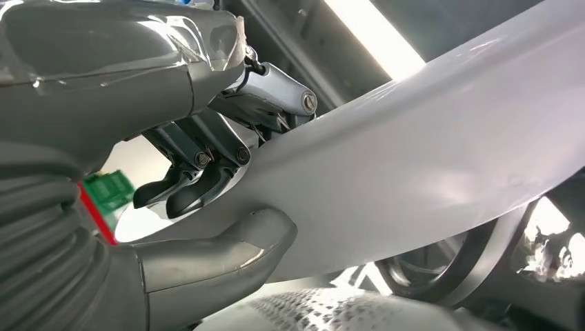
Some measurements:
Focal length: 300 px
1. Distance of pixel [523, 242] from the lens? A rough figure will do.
16 centimetres, roughly.
